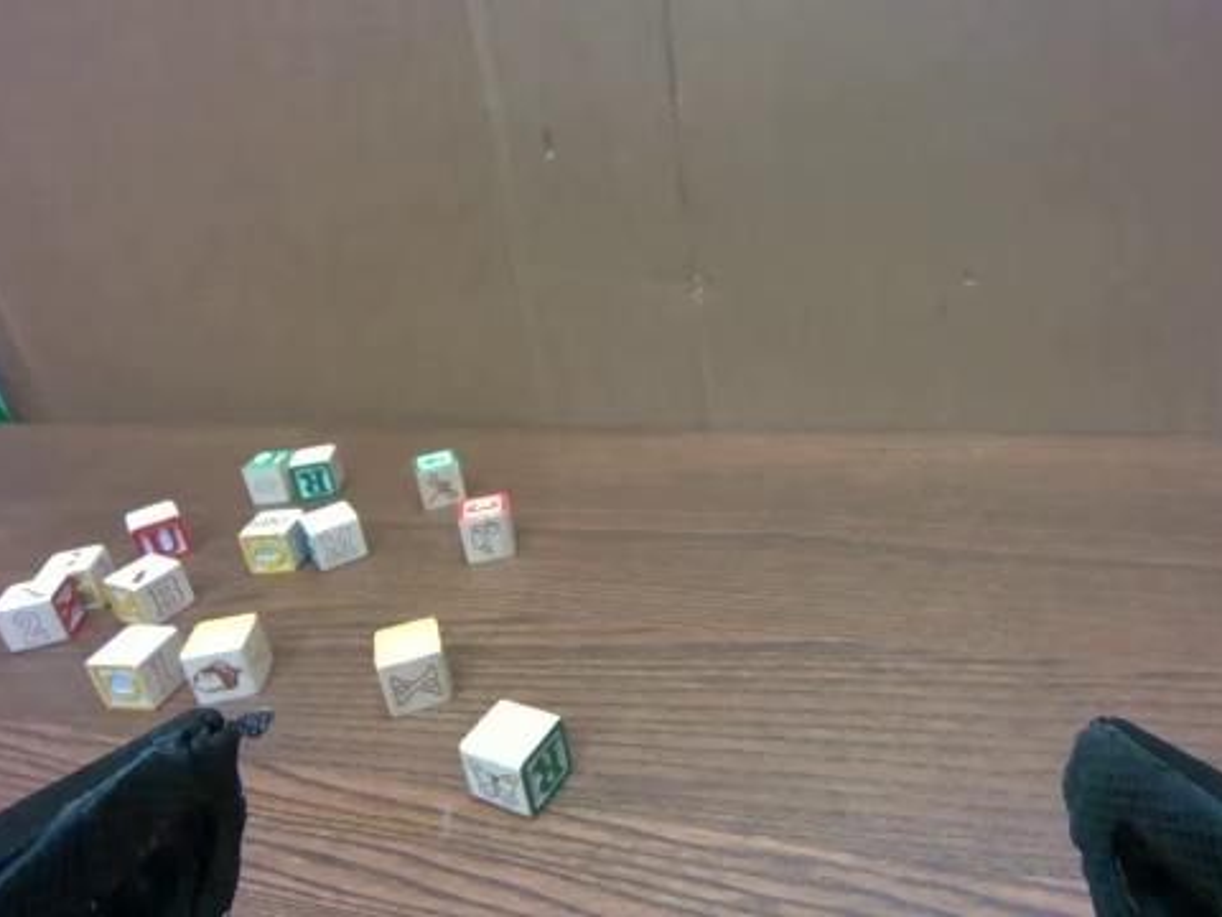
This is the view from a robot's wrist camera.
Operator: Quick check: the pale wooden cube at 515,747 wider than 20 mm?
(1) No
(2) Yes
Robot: 2
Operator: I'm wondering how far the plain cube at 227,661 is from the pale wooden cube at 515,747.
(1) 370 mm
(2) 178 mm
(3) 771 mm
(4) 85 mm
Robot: 2
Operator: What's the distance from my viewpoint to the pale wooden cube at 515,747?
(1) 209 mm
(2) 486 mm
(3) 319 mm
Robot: 3
